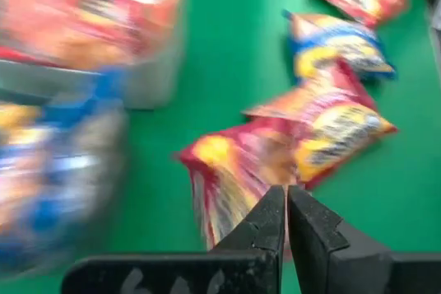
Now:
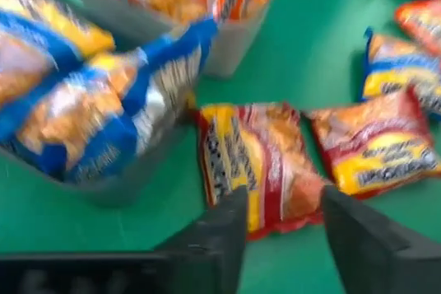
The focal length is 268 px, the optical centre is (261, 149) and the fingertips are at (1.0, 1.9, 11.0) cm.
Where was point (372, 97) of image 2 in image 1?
[306, 76]
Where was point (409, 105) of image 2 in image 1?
[341, 75]
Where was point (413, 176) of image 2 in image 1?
[364, 140]
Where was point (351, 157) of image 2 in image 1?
[302, 143]
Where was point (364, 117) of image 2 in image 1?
[303, 100]
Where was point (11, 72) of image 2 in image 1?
out of view
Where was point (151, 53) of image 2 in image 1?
[65, 119]
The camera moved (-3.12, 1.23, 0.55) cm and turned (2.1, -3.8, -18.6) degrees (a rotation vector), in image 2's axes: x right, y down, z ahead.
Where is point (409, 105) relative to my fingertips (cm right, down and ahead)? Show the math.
In image 1: (341, 75)
Lens distortion: small
With the camera's turn undone = (341, 75) rotated by (-2.1, 3.8, 18.6) degrees = (378, 116)
Shift in x = 378 - 409 = -31 px
Pixels from centre = 378 - 261 = 117 px
Depth = (focal length · move right - pixels from centre · move ahead) / shift = (268 · (-3.12) - 117 · 0.55) / (-31) = (-836.16 - 64.35) / (-31) = -900.51 / (-31) = 29.0 cm
Right of the camera ≈ 16.2 cm
Down from the camera ≈ -4.9 cm
From the fingertips = (right, down, depth) - fingertips = (16.2, -4.9, 29.0) - (1.0, 1.9, 11.0) = (15.2, -6.8, 18.0) cm
Would closing now pinch that exact spot? no
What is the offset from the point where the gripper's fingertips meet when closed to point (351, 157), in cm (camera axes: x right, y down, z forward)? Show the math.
In image 1: (302, 143)
Lens distortion: small
With the camera's turn undone = (302, 143) rotated by (-2.1, 3.8, 18.6) degrees = (318, 169)
Shift in x = 318 - 351 = -33 px
Pixels from centre = 318 - 261 = 57 px
Depth = (focal length · move right - pixels from centre · move ahead) / shift = (268 · (-3.12) - 57 · 0.55) / (-33) = (-836.16 - 31.35) / (-33) = -867.51 / (-33) = 26.3 cm
Right of the camera = (x - centre x) · depth / focal length = (351 - 261) · 26.3 / 268 = 8.8 cm
Down from the camera = (y - centre y) · depth / focal length = (157 - 149) · 26.3 / 268 = 0.8 cm
From the fingertips = (right, down, depth) - fingertips = (8.8, 0.8, 26.3) - (1.0, 1.9, 11.0) = (7.8, -1.1, 15.3) cm
Would closing now pinch that exact spot? no
